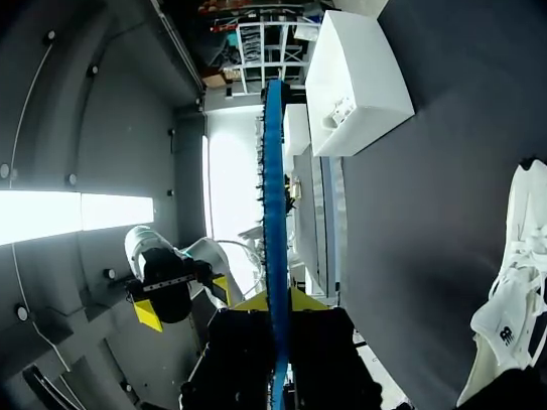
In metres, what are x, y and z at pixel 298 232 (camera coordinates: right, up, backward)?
(0.275, -0.298, -2.294)

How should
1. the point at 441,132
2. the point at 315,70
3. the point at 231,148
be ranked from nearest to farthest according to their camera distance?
the point at 441,132
the point at 315,70
the point at 231,148

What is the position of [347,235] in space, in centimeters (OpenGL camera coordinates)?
(29.6, -12.1, -81.3)

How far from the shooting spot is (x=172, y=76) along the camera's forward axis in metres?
3.279

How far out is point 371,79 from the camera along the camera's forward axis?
12.80 inches

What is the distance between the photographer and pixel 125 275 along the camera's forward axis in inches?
101.77

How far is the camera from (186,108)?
4611 mm

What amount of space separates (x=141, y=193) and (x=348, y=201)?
12.204 feet

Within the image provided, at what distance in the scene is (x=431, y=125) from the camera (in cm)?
29.0

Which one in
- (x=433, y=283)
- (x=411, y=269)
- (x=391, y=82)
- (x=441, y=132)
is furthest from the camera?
(x=411, y=269)

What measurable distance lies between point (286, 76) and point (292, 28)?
5.082ft

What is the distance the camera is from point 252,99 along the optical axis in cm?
455.0

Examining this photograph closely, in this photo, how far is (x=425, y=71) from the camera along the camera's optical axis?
0.852 feet

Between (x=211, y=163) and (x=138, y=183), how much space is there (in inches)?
74.13

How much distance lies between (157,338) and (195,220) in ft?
9.234

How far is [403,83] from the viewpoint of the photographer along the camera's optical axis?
331mm

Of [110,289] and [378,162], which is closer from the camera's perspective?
[378,162]

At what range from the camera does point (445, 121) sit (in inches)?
9.86

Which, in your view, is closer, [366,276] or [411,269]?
[411,269]

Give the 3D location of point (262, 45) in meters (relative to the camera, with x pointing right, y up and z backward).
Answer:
(-0.210, 2.609, -2.751)

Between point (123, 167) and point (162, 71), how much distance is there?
195.8 centimetres

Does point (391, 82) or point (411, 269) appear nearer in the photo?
point (391, 82)

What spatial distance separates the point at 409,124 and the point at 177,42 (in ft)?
14.064
